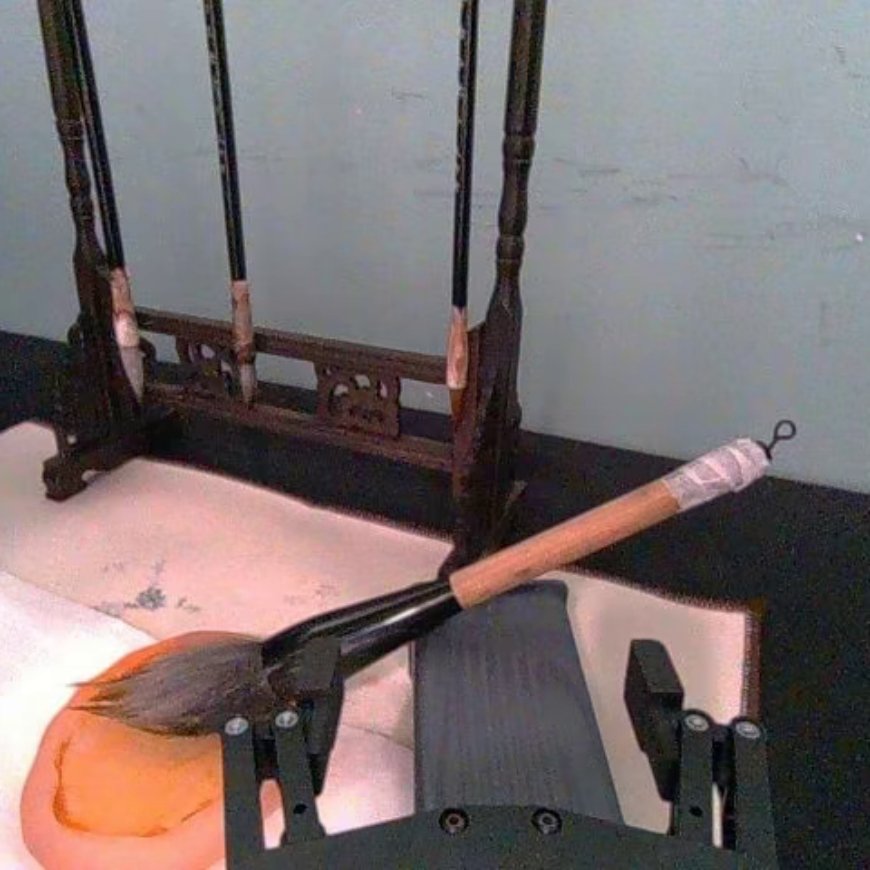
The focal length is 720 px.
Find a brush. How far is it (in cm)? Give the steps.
Location: (185, 693)
Edges: (122, 721), (751, 483)
Span in the image = √((751 − 122)² + (721 − 483)²) = 673 px
Real span ≈ 22.8 cm
Distance from the camera = focal length × real span / span in the image = 720 × 22.8 / 673 = 24.4 cm
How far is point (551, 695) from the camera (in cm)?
23.5
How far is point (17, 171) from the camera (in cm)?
62.0
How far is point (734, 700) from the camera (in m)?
0.29
